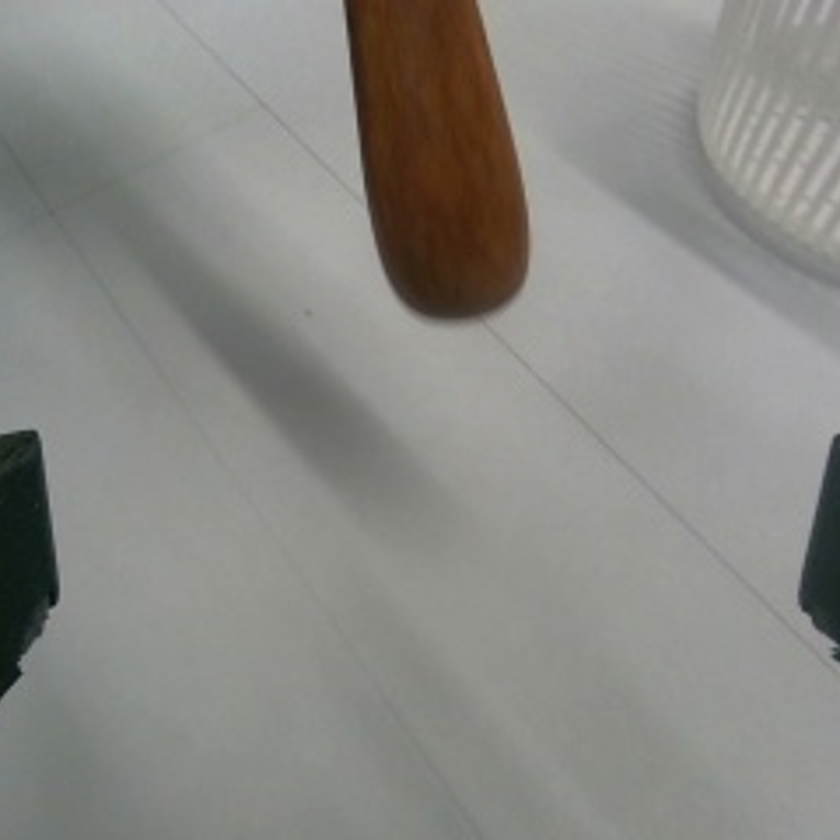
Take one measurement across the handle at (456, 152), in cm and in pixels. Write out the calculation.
Actual size ≈ 2.7 cm
Edges: (366, 164), (512, 146)
Size in the image = √((512 - 366)² + (164 - 146)²) = 147 px
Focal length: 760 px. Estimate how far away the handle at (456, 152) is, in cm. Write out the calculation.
Distance from the camera = focal length · actual size / size in the image = 760 · 2.7 / 147 = 14.0 cm
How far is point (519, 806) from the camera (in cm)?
17.5
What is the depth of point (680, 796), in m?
0.173
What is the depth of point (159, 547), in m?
0.213
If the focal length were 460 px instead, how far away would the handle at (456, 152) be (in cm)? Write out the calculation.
Distance from the camera = focal length · actual size / size in the image = 460 · 2.7 / 147 = 8.4 cm
